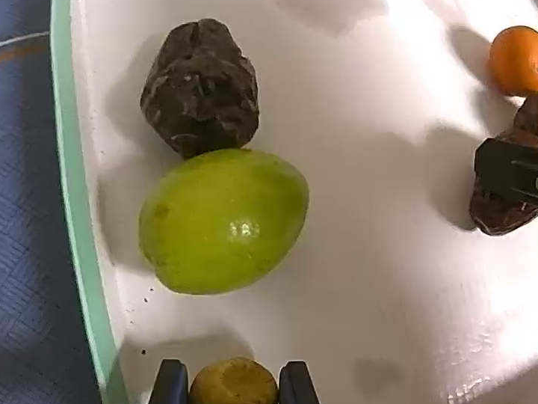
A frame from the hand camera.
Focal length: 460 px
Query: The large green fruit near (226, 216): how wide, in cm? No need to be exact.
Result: 4 centimeters
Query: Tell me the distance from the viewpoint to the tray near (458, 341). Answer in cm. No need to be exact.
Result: 15 centimeters
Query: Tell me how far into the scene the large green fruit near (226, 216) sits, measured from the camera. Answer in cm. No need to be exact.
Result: 11 centimeters
